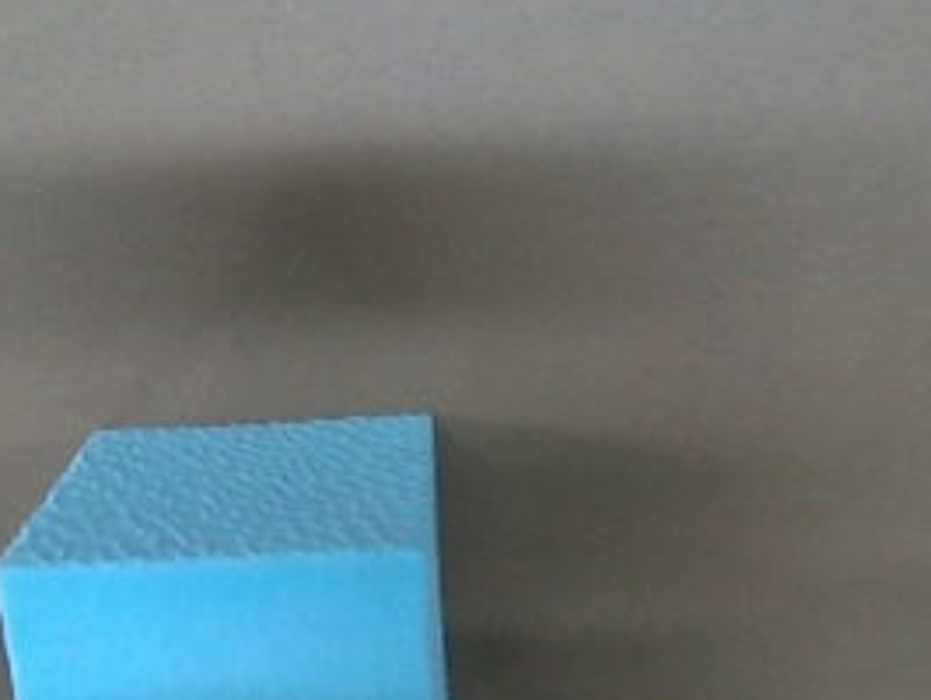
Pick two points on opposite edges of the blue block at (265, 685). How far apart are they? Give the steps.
Actual size ≈ 5.3 cm
Opposite edges: (14, 698), (441, 677)
Size in the image = sqrt((441 - 14)^2 + (698 - 677)^2) = 428 px
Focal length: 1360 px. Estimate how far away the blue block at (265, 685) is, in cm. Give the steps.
Depth = focal length * actual size / size in the image = 1360 * 5.3 / 428 = 16.8 cm
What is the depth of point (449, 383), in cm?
22.8
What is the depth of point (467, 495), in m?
0.23
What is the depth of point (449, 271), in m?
0.22
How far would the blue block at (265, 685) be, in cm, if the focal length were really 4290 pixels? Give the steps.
Depth = focal length * actual size / size in the image = 4290 * 5.3 / 428 = 53.1 cm
